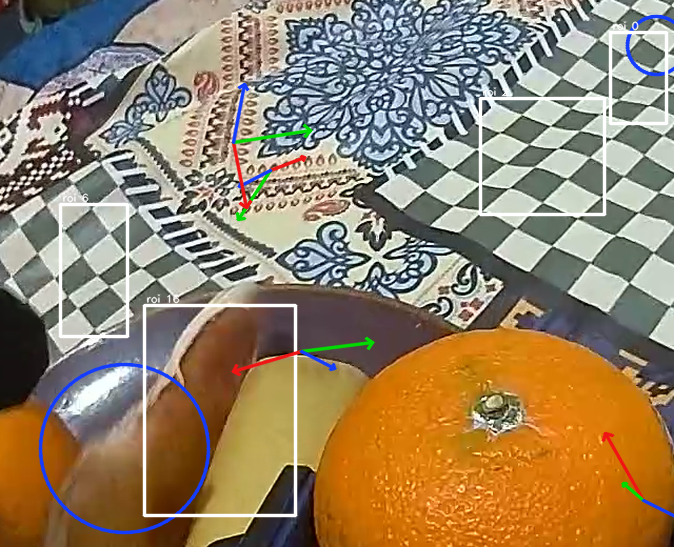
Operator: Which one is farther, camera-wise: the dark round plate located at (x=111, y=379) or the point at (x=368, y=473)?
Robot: The dark round plate located at (x=111, y=379)
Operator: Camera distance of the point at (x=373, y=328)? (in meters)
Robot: ~0.178 m
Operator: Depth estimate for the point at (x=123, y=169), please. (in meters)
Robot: ~0.266 m
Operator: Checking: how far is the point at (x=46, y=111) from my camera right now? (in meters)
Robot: ~0.334 m
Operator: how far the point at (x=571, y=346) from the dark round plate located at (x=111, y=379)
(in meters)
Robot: ~0.140 m
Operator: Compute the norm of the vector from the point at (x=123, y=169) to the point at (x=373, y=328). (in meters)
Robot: ~0.148 m
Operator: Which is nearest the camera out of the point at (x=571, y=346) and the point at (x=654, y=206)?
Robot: The point at (x=571, y=346)
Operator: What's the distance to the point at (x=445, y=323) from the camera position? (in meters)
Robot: ~0.173 m
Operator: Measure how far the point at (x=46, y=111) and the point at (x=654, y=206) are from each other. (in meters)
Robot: ~0.311 m
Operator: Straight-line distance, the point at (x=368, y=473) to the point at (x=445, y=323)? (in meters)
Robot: ~0.082 m
